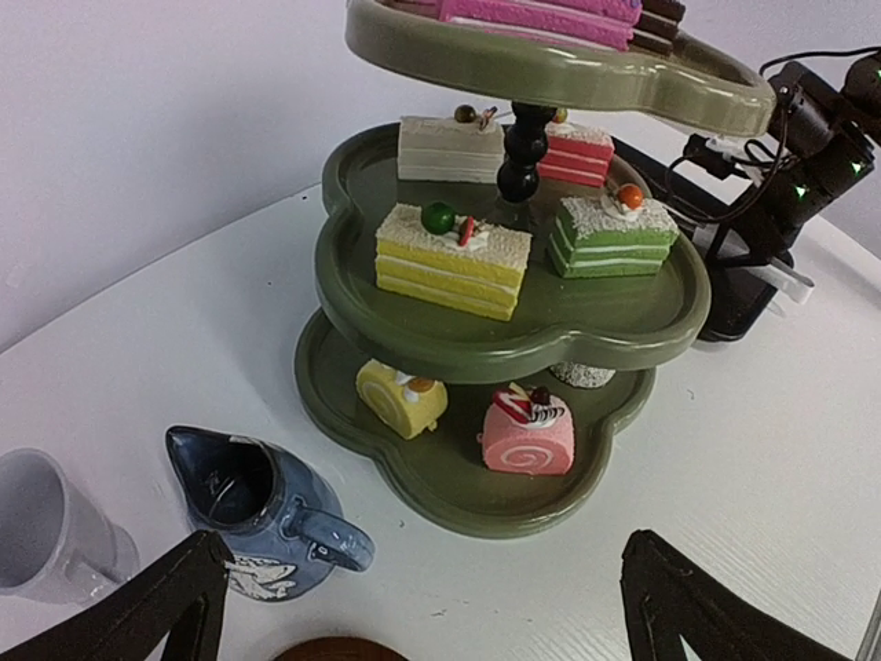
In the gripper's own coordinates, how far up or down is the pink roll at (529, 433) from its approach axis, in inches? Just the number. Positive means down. +3.3
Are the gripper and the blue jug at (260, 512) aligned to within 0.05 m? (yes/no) No
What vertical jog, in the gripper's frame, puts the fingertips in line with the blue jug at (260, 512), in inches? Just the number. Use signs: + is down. +3.0
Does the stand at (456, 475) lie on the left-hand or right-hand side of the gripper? right
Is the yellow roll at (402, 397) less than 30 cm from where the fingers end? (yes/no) Yes
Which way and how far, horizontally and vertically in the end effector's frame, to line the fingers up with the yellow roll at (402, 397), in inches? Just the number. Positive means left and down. (+0.6, +3.0)
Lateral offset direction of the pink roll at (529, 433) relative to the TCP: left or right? right
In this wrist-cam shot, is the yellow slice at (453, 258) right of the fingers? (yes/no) Yes
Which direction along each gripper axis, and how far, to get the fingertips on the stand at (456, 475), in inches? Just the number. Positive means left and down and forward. (-0.7, +5.0, +6.3)
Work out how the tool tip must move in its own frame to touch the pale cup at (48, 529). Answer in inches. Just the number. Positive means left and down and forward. (+9.4, +4.7, +2.8)
